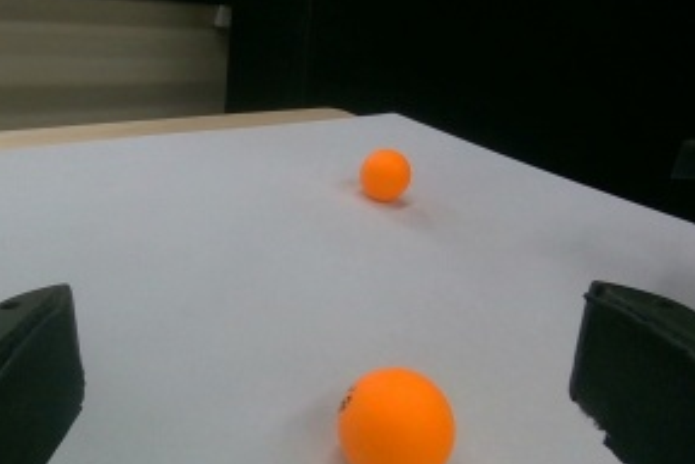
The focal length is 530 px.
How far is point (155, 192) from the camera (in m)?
0.362
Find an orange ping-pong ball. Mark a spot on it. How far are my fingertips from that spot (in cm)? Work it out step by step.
Where the fingertips would meet: at (317, 305), depth ≈ 11.4 cm
Orange ping-pong ball: at (394, 419), depth ≈ 16.7 cm
Ahead = object depth − fingertip depth = 16.7 − 11.4 = 5.3 cm
Right of the fingertips ≈ 2.9 cm
Down from the fingertips ≈ 4.0 cm
Straight-line distance = √(ahead² + right² + down²) = √(5.3² + 2.9² + 4.0²) = 7.2 cm
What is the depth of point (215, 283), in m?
0.281
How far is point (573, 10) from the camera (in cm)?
81.8
